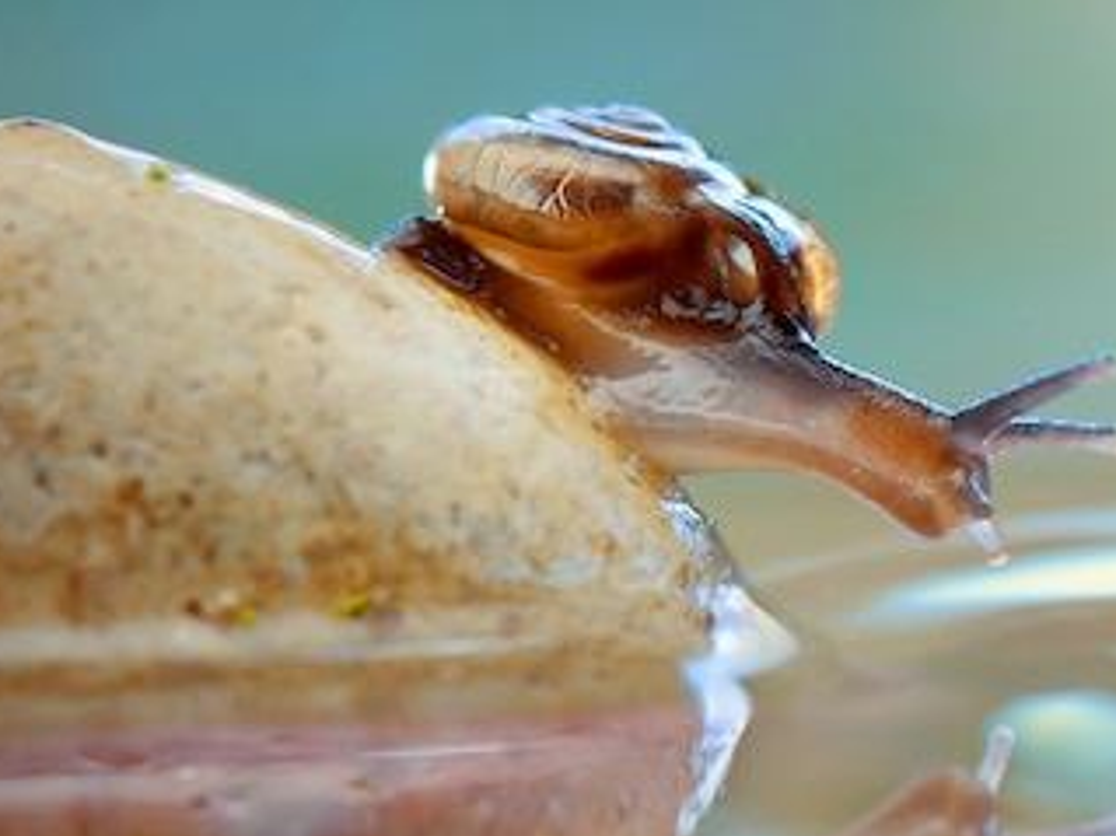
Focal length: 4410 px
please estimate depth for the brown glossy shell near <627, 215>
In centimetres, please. 15 centimetres.
